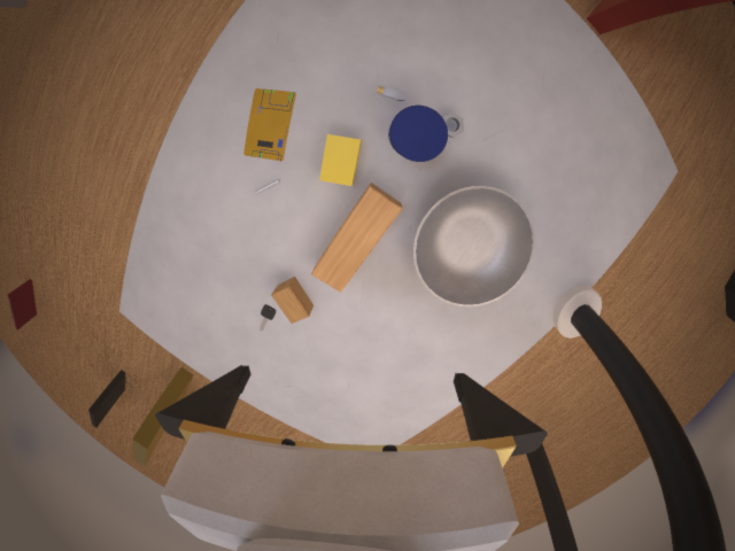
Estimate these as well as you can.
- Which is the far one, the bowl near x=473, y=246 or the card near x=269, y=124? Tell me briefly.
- The farther one is the bowl.
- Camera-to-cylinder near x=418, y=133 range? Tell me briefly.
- Roughly 24.8 centimeters.
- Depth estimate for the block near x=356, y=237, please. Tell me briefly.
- About 33.1 centimeters from the camera.
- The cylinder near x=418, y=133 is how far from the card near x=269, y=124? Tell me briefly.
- Estimated: 18.1 centimeters.
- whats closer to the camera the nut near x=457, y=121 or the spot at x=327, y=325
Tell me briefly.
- The nut near x=457, y=121 is nearer.
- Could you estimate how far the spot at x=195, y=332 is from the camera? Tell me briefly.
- The depth is 45.3 centimeters.
